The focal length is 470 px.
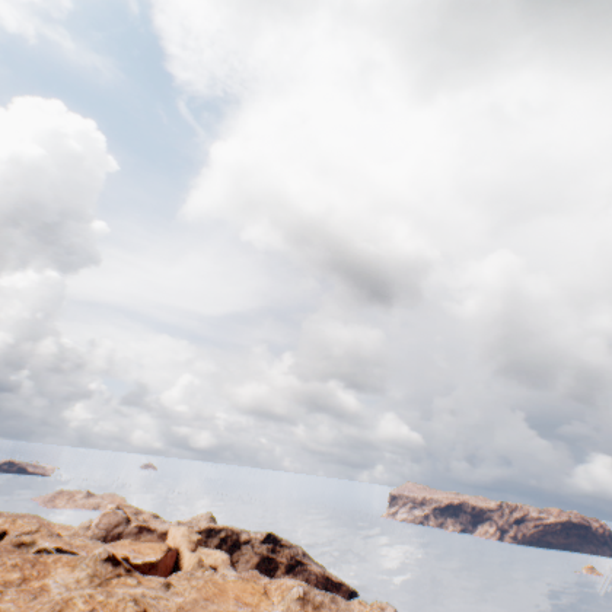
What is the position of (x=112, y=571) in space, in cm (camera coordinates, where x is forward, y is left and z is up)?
(5962, 2200, -3004)

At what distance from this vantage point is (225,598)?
5345 centimetres

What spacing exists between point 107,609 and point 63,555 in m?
23.0

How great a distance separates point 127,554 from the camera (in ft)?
255

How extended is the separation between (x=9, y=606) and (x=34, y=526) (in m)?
34.3

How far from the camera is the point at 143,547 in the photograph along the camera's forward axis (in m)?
82.0

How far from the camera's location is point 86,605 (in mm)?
43698

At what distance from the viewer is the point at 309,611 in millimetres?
68808

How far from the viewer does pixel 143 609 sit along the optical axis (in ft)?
148

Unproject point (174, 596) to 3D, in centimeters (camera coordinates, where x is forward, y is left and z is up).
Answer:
(5345, 1335, -2949)

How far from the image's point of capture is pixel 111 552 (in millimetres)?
61642

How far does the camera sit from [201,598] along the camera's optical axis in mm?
52881

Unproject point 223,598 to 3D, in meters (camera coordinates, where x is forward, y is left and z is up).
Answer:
(53.42, 8.24, -29.77)

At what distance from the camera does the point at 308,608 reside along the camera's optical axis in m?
69.1

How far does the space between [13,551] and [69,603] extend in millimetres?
21419
